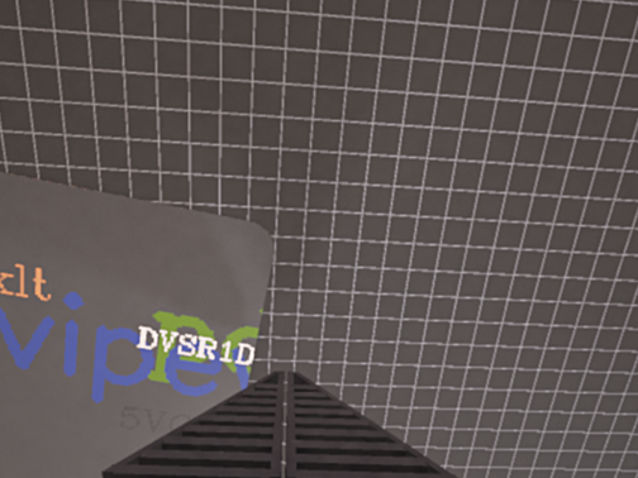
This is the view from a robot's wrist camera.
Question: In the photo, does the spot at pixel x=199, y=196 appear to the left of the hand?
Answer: yes

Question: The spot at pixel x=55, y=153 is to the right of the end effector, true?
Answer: no

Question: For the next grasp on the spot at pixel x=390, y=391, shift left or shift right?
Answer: right

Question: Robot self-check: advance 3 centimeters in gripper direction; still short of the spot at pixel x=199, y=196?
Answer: no

